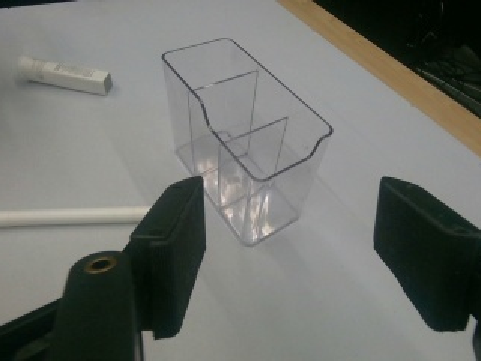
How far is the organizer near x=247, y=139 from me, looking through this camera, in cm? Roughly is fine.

The organizer near x=247, y=139 appears at a camera distance of 23 centimeters.

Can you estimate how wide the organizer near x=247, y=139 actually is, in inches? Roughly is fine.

The span of the organizer near x=247, y=139 from edge to edge is 6 inches.

